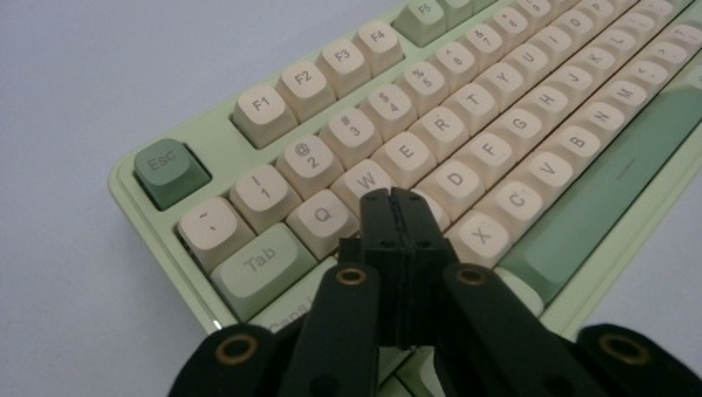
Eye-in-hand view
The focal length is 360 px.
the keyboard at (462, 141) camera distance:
12.8 cm
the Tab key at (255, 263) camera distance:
10.0 cm
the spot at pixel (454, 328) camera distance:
6.3 cm
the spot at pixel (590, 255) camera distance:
11.5 cm
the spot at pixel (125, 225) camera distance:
13.9 cm
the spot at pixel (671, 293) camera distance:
13.0 cm
